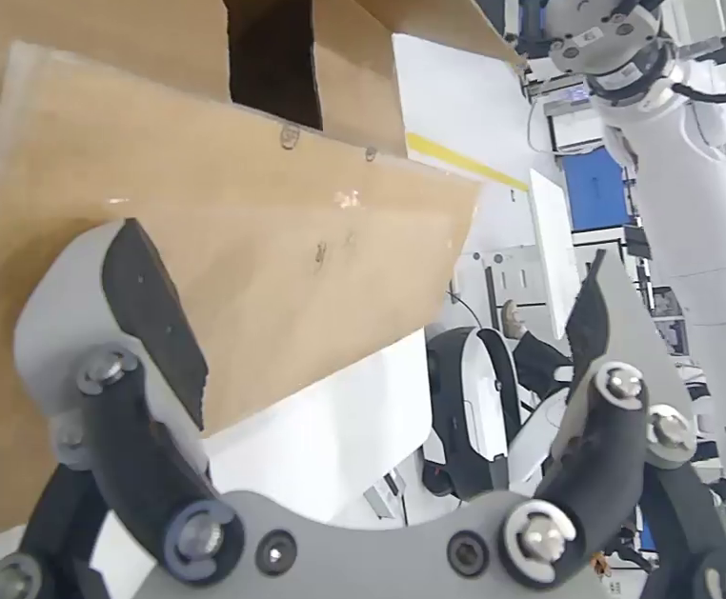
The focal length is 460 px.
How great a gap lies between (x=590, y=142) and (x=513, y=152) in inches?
96.84

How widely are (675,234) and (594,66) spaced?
170 mm

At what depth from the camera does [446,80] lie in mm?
2851

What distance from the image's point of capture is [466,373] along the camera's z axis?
187.5cm

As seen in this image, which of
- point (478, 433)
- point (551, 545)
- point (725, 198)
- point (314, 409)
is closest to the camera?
point (551, 545)

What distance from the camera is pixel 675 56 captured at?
313 millimetres

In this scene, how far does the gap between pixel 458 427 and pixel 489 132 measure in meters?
2.654

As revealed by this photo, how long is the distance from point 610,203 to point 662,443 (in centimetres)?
672.9

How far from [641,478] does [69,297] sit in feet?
0.339

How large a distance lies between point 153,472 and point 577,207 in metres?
6.804

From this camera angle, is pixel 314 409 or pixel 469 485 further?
pixel 469 485

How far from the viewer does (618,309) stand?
0.325 ft

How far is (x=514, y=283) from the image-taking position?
8.623 ft

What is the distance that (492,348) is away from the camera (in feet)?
7.086

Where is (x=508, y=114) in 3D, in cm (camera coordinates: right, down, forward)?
(143.0, -180.4, 424.3)

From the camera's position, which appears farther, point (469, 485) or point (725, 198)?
point (469, 485)

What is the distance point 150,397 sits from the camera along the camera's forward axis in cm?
7.9

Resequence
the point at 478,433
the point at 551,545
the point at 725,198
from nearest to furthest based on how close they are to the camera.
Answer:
1. the point at 551,545
2. the point at 725,198
3. the point at 478,433

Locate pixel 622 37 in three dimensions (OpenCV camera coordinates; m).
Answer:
(0.179, -0.179, 0.285)

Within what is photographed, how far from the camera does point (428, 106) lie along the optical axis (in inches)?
99.98

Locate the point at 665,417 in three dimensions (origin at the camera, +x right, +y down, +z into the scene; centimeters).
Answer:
(5.3, 2.1, 8.2)

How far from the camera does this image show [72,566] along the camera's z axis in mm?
77

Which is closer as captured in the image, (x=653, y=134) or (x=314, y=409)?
(x=653, y=134)
